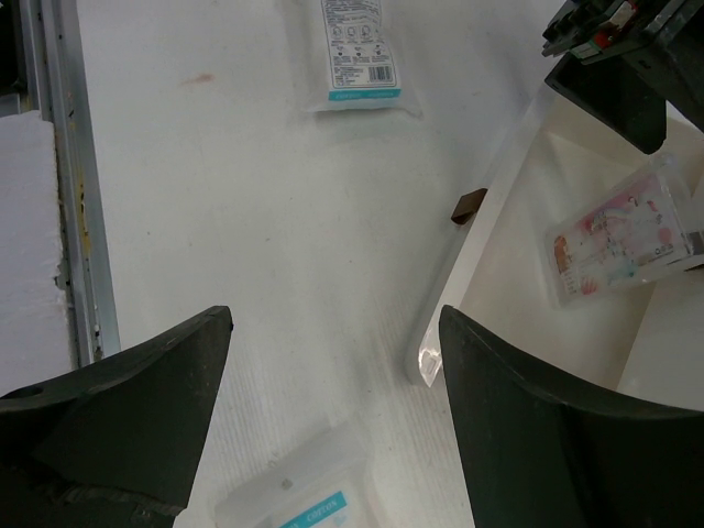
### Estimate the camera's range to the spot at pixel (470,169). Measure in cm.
37.9 centimeters

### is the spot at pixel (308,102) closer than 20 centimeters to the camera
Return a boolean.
false

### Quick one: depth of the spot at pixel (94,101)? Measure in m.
0.395 meters

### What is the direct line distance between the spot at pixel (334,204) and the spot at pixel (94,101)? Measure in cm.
24.7 centimeters

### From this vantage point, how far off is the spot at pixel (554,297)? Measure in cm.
35.2 centimeters

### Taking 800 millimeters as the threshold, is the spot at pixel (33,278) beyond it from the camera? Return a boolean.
false

